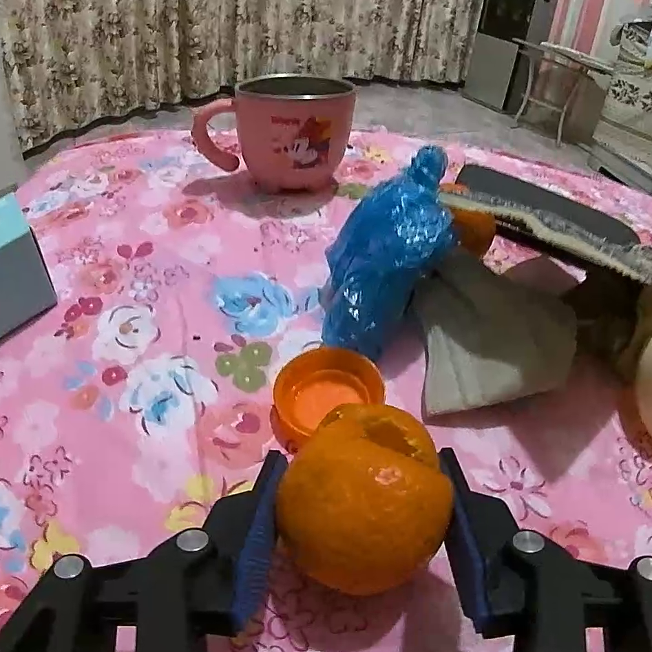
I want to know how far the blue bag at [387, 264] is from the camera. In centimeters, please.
15.4
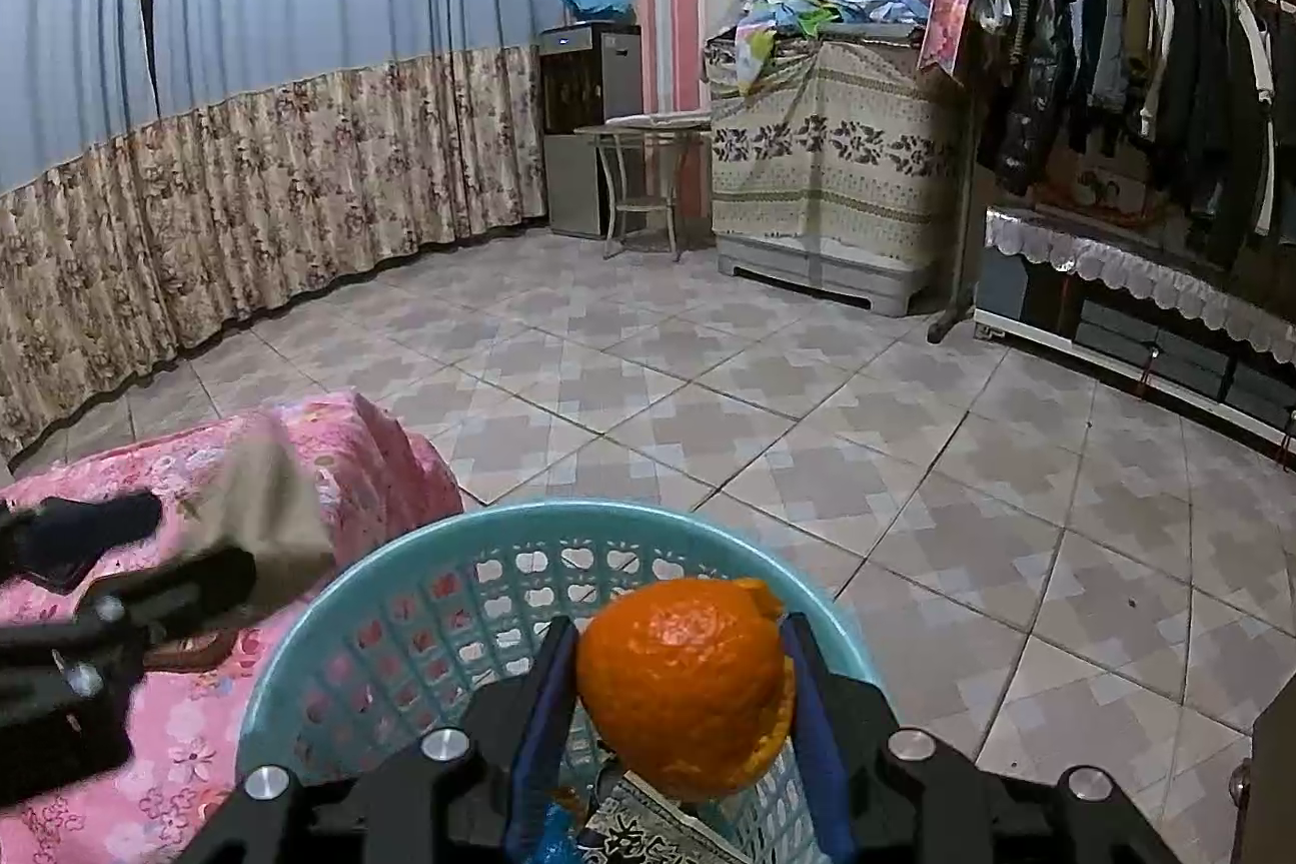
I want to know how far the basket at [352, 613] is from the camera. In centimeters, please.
24.7
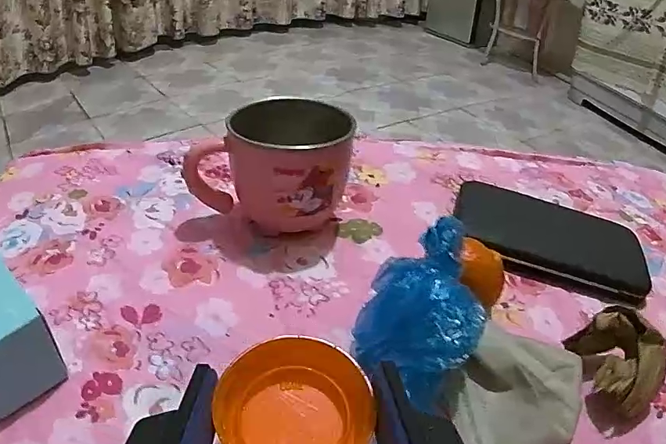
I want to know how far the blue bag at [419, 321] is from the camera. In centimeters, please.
19.1
